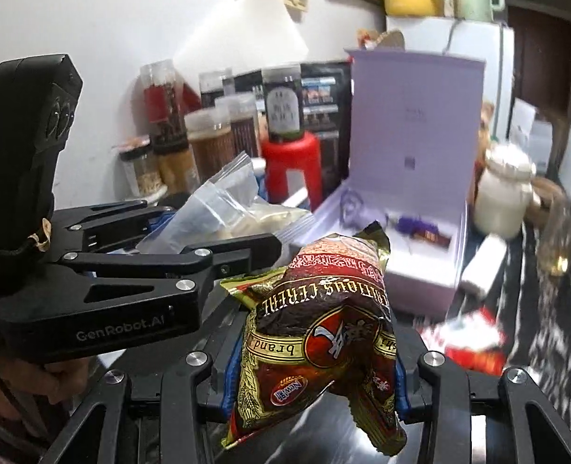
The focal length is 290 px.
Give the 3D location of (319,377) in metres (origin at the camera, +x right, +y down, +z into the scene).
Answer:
(0.010, 0.047, 0.086)

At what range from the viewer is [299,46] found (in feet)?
2.05

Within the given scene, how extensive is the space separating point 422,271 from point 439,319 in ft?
0.28

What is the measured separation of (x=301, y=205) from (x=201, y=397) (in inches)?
14.10

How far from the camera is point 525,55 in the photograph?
2.08m

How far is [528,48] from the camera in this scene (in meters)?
2.00

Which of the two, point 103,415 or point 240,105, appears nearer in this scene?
point 103,415

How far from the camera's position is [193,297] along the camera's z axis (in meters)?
0.09

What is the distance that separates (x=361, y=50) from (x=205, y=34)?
0.29m

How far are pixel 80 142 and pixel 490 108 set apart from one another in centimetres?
64.0

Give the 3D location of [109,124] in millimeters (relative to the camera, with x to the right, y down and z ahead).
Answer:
(-290, -169, 384)

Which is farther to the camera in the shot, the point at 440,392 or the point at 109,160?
the point at 109,160

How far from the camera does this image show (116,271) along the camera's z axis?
93 mm

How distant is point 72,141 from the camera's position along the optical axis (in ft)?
1.12

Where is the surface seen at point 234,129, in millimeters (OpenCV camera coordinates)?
(-71, -138, 370)

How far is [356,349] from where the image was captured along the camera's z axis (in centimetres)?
9.2

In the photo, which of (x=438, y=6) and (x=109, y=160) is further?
(x=438, y=6)

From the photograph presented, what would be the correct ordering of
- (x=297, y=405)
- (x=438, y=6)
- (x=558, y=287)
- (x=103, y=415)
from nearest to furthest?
(x=103, y=415) → (x=297, y=405) → (x=558, y=287) → (x=438, y=6)

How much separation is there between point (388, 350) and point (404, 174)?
1.444 feet

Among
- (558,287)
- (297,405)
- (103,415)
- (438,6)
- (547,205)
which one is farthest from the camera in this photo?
(438,6)

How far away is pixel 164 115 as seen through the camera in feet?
1.36

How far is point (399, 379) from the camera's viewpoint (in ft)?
0.24

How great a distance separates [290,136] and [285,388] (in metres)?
0.38
